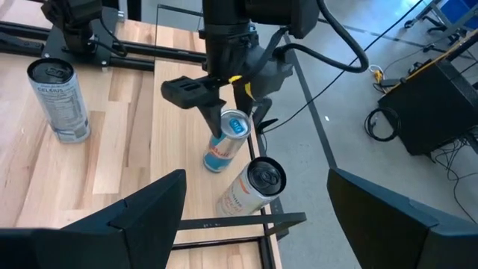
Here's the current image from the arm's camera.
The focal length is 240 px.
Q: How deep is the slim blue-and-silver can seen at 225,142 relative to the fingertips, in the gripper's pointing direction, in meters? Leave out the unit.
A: 0.246
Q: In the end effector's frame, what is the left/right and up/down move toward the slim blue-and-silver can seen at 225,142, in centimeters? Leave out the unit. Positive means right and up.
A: (-2.8, -8.3)
